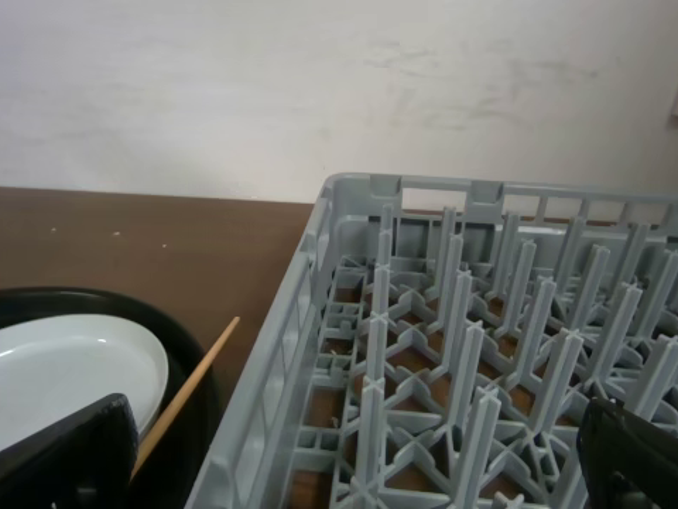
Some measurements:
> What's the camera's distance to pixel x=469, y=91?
54.1 cm
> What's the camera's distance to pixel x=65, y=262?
48.6 cm
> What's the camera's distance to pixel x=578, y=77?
52.1 cm
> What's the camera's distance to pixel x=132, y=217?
58.5 cm
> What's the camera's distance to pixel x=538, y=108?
54.1 cm
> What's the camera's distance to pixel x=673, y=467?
6.7 cm
